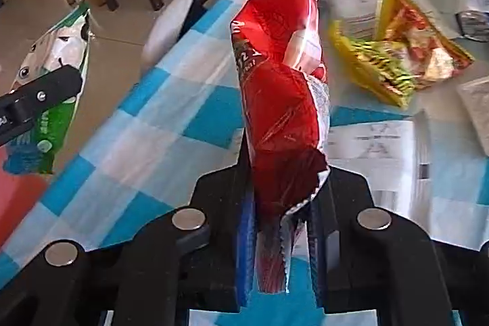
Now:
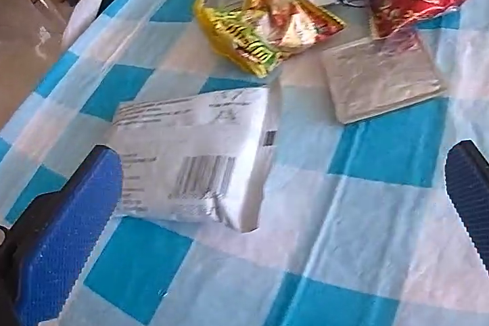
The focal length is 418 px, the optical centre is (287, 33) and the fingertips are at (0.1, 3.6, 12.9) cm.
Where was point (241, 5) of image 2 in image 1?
[371, 35]
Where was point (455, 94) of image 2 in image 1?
out of view
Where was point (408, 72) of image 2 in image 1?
out of view
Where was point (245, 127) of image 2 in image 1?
[400, 161]
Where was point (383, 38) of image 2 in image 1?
out of view
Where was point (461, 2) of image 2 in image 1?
out of view
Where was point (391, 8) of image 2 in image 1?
out of view
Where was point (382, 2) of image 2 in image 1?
out of view
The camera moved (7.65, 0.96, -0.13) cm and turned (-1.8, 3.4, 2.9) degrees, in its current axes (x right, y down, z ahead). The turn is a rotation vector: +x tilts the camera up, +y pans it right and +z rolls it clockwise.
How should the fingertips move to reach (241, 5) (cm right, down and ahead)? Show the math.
Match in image 1: (371, 35)
Lens distortion: small
Corrected for the turn = (371, 35) rotated by (1.8, -3.4, -2.9) degrees = (345, 18)
Disparity in x = 345 − 241 = 104 px
Pixels from centre = 345 − 287 = 58 px
Depth = (focal length × move right − pixels from centre × move ahead) ÷ disparity = (418 × 7.65 − 58 × (-0.13)) ÷ 104 = (3197.7 − (-7.54)) ÷ 104 = 3205.24 ÷ 104 = 30.8 cm
Right of the camera = (x − centre x) × depth ÷ focal length = (241 − 287) × 30.8 ÷ 418 = -3.4 cm
Down from the camera = (y − centre y) × depth ÷ focal length = (5 − 33) × 30.8 ÷ 418 = -2.1 cm
Offset = (right, down, depth) − fingertips = (-3.4, -2.1, 30.8) − (0.1, 3.6, 12.9) = (-3.5, -5.7, 17.9) cm
Between the fingers? no
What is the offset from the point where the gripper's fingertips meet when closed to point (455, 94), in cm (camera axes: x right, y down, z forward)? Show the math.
Match in image 1: out of view, so can't triangulate
Depth by eye ≈ 22.0 cm
Right of the camera ≈ 9.4 cm
Down from the camera ≈ 3.4 cm
Offset = (right, down, depth) − fingertips = (9.4, 3.4, 22.0) − (0.1, 3.6, 12.9) = (9.3, -0.2, 9.1) cm
Between the fingers? no
